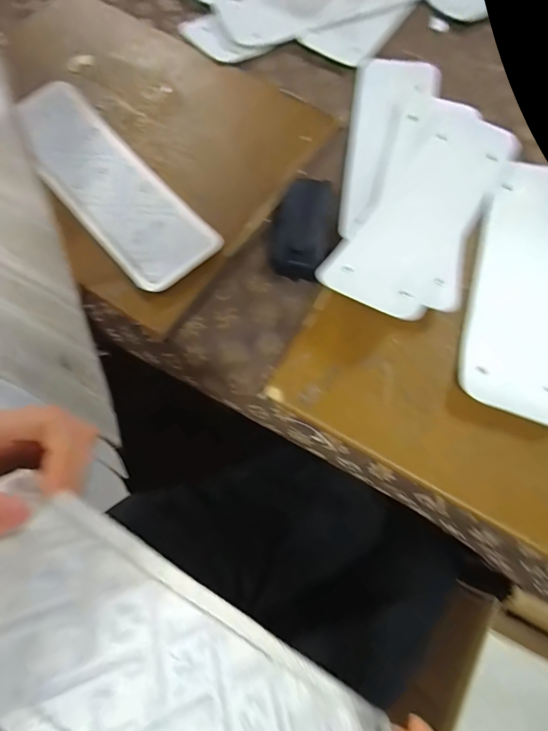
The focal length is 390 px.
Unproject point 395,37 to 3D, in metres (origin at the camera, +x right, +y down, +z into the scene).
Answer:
(0.153, -0.412, 0.489)

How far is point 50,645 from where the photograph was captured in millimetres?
191

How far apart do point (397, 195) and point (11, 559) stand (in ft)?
1.340

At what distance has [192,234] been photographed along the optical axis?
14.38 inches

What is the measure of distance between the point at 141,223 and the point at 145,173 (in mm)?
59

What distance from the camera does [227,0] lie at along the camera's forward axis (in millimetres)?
499

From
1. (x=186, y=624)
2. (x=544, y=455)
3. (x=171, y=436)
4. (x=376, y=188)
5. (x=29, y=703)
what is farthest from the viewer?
(x=171, y=436)

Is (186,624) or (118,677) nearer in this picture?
(118,677)

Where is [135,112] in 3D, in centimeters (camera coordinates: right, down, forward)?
(-15.0, -27.4, 42.3)

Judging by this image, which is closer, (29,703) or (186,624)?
(29,703)

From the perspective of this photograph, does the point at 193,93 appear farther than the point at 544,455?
Yes

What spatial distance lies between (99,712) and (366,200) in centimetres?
41.4

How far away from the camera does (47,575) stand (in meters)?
0.204

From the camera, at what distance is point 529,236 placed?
1.250ft

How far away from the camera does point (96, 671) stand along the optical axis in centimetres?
19.3

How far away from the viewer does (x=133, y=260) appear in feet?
1.166

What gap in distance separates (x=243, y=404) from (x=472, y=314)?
21.9cm

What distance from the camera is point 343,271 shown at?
0.332m

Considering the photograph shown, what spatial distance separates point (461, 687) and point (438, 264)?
47.5 cm

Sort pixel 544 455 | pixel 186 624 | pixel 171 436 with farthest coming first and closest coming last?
1. pixel 171 436
2. pixel 544 455
3. pixel 186 624

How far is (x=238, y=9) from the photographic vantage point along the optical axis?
0.493 meters

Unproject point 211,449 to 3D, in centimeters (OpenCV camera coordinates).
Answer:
(-14.5, 19.6, 90.8)

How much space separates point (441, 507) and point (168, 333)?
269mm
